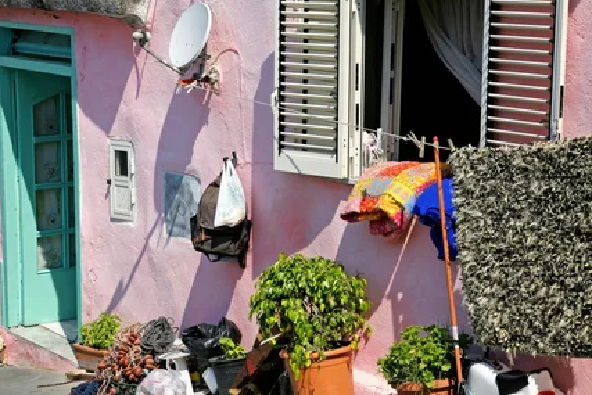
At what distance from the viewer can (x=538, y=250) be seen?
7.83 meters

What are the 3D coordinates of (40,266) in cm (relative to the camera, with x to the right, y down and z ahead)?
(-238, 65, 1313)

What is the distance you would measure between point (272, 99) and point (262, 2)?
0.70 metres

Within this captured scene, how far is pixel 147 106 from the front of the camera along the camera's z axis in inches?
433

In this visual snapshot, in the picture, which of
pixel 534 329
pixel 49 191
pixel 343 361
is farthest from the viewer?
pixel 49 191

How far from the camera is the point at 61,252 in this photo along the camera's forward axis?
1327cm

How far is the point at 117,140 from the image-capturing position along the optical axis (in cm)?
1136

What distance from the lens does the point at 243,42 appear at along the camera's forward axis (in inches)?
397

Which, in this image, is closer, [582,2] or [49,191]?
[582,2]

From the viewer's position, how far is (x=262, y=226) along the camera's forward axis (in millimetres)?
10139

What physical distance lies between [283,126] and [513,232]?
2.31m

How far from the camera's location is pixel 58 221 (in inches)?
520

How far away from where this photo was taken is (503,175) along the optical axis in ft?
26.0

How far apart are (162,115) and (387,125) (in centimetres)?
220

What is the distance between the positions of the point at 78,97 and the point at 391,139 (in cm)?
338

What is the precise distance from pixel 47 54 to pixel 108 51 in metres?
1.08

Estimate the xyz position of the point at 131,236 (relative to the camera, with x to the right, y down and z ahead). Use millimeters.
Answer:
(-1333, 314, 11385)

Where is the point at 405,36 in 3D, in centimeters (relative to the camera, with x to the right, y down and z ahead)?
(72, -106, 934)

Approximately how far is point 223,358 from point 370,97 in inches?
88.4

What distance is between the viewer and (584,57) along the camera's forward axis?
7934 mm

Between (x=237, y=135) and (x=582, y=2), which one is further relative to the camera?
(x=237, y=135)

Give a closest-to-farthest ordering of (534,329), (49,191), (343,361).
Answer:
(534,329), (343,361), (49,191)

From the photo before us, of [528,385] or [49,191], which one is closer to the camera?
[528,385]
